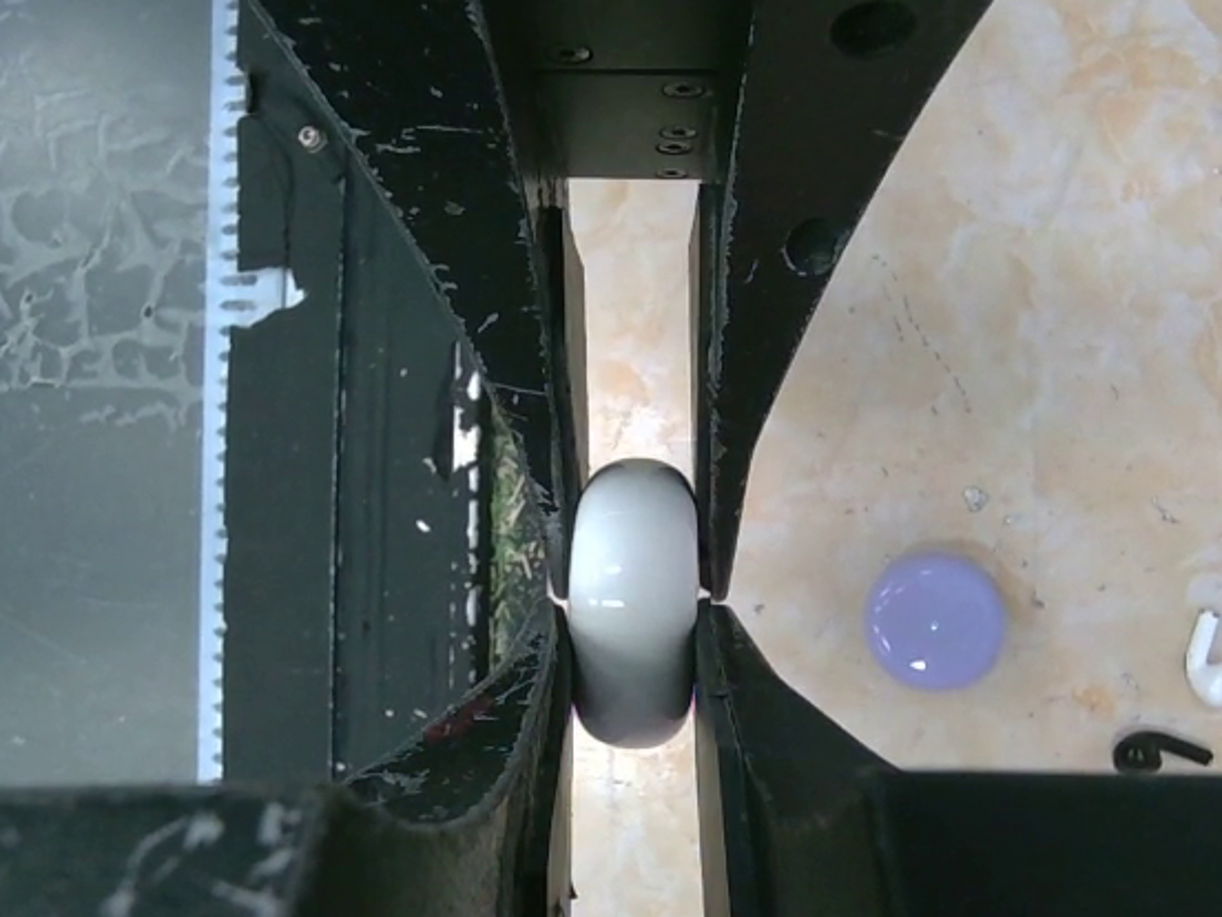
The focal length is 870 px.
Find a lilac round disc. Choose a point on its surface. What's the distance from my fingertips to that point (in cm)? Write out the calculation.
Where the fingertips would meet: pixel (651, 619), depth ≈ 14.9 cm
Lilac round disc: pixel (935, 616), depth ≈ 30.4 cm
Ahead = object depth - fingertip depth = 30.4 - 14.9 = 15.5 cm
Right of the fingertips ≈ 9.6 cm
Down from the fingertips ≈ 2.0 cm
Total distance = sqrt(ahead^2 + right^2 + down^2) = sqrt(15.5^2 + 9.6^2 + 2.0^2) = 18.3 cm
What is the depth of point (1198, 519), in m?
0.305
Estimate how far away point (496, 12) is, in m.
0.088
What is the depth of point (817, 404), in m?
0.330
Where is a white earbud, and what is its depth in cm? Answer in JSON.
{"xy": [1216, 683], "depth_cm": 29.4}
